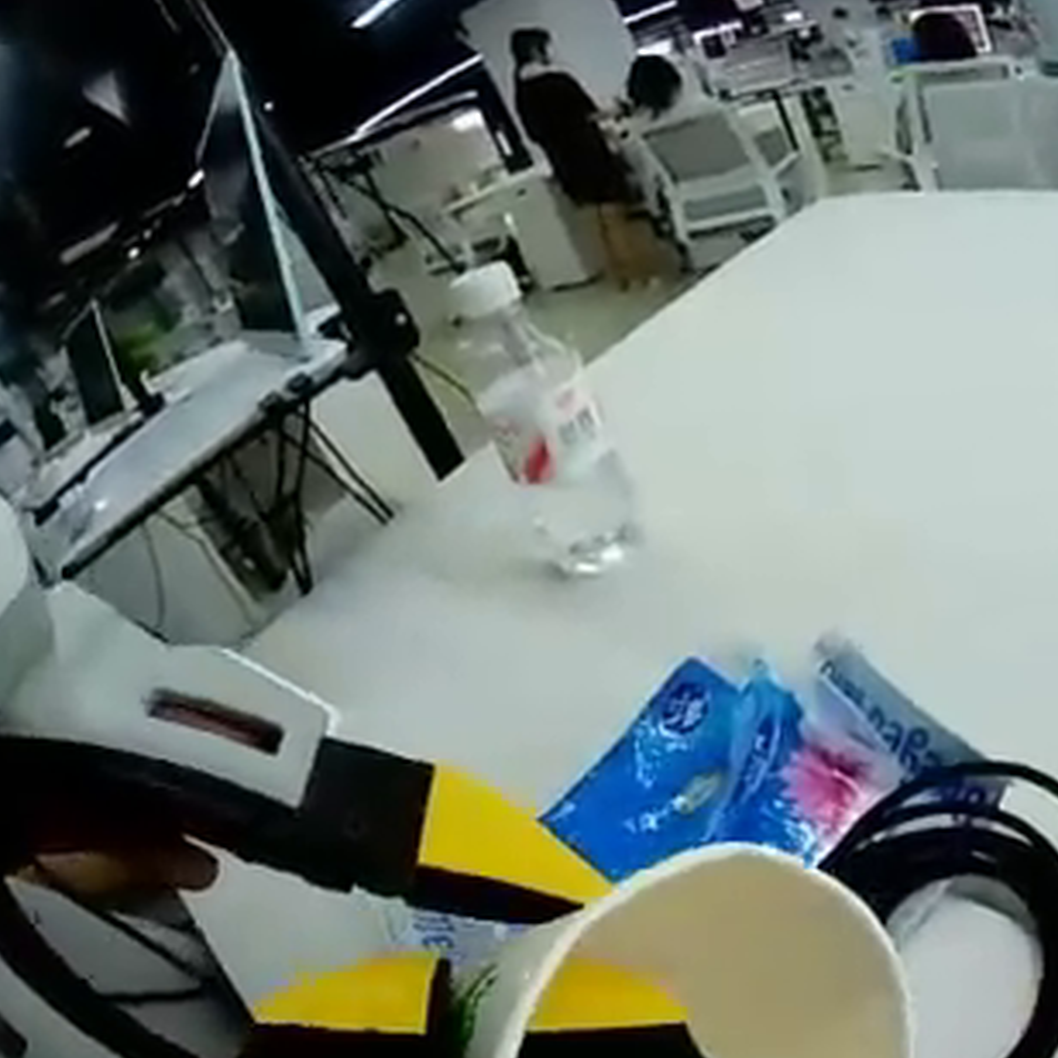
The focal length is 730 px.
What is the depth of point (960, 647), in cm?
24.7
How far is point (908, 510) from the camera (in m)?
0.321
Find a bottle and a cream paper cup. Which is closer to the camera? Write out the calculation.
Bottle: pixel (537, 407), depth: about 34.4 cm
Cream paper cup: pixel (781, 973), depth: about 11.1 cm
Comparison: 11.1 < 34.4
Closer to the camera: cream paper cup
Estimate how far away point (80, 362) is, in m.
1.299
